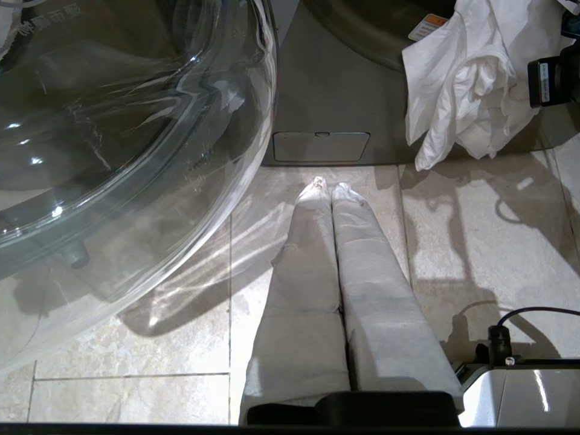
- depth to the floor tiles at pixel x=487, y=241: 745mm.
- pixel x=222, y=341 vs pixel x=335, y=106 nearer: Pixel x=335, y=106.
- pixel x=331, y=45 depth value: 446mm.
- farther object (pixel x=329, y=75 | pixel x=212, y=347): Pixel x=212, y=347.
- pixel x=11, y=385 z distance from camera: 663mm.
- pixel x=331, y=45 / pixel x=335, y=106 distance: 131mm.
